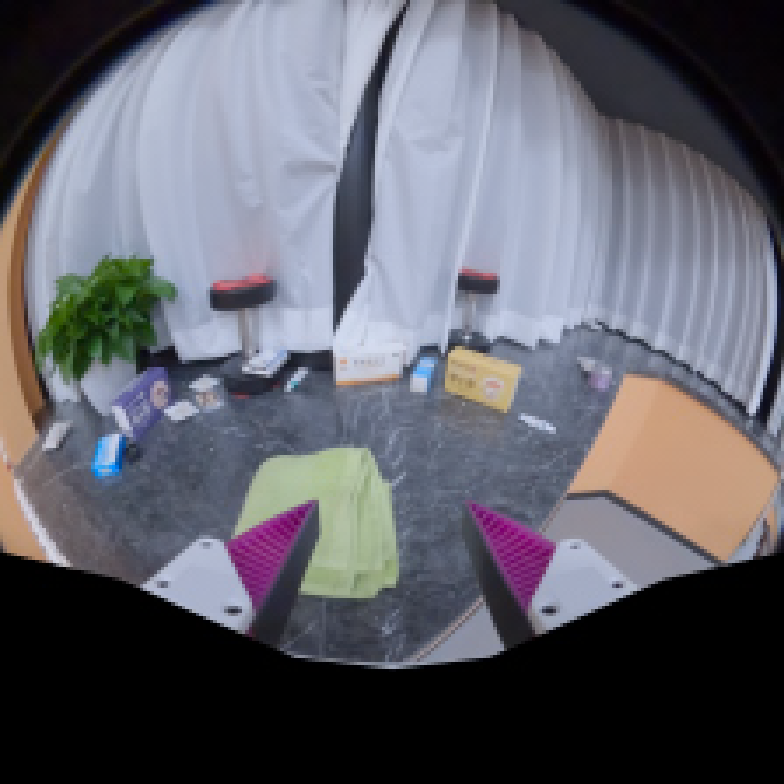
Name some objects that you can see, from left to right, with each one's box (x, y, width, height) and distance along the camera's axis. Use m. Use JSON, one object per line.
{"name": "purple box", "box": [112, 368, 60, 73], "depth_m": 0.526}
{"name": "white card", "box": [164, 402, 36, 22], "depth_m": 0.595}
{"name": "white card", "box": [189, 374, 31, 18], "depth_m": 0.710}
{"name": "black red stool", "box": [210, 276, 70, 120], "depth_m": 0.556}
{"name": "green towel", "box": [234, 448, 165, 150], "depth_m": 0.321}
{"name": "white orange box", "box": [332, 343, 74, 42], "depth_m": 0.761}
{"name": "blue white small box", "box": [410, 357, 28, 35], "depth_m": 0.737}
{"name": "yellow cardboard box", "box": [444, 346, 78, 67], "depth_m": 0.695}
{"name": "black red stool", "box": [448, 270, 52, 84], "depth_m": 0.818}

